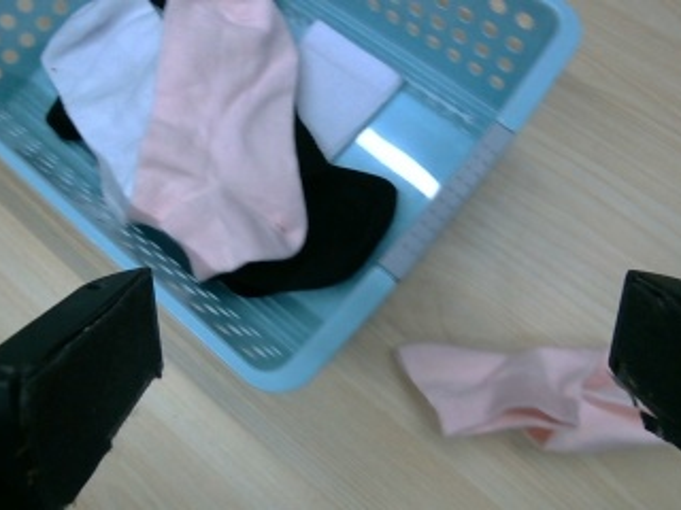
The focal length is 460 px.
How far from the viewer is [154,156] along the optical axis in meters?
0.238

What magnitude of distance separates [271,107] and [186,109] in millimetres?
46

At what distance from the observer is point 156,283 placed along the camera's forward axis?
0.601 ft

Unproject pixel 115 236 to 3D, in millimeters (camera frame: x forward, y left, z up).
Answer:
(204, 99, 8)

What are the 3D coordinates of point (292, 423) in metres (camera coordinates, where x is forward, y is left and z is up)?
(0.249, 0.026, -0.091)

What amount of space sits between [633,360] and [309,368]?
0.114 m

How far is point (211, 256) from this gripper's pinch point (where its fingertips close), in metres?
0.140

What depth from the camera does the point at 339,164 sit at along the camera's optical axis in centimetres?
27.9

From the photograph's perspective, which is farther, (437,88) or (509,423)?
(437,88)

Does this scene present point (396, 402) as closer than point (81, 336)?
No

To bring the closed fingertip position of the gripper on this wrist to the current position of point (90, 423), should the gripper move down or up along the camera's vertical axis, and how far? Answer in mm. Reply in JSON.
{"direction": "down", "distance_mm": 18}

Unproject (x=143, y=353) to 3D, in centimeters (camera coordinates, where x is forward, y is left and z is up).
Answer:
(8.4, 3.6, -1.8)

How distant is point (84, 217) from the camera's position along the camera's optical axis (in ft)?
0.641

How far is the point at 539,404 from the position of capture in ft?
0.793

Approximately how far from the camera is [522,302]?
0.838 feet

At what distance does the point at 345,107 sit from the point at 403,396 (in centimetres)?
17.2

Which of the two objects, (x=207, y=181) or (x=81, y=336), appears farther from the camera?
(x=207, y=181)

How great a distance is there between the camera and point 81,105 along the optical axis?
283 mm

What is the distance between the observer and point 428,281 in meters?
0.262

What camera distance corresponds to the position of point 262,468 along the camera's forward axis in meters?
0.244

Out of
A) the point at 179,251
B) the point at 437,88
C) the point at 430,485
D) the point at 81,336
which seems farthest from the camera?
the point at 437,88

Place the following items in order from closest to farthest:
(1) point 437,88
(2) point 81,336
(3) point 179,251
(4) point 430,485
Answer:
(2) point 81,336 < (4) point 430,485 < (3) point 179,251 < (1) point 437,88

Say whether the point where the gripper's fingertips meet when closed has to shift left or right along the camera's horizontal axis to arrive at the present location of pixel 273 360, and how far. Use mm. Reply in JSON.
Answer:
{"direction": "left", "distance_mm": 39}

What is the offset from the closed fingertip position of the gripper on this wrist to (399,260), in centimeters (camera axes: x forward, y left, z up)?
(6.9, -1.4, 0.4)

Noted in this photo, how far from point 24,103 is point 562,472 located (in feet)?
1.298

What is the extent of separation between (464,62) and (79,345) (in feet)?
0.853

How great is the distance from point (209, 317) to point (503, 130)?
14.5cm
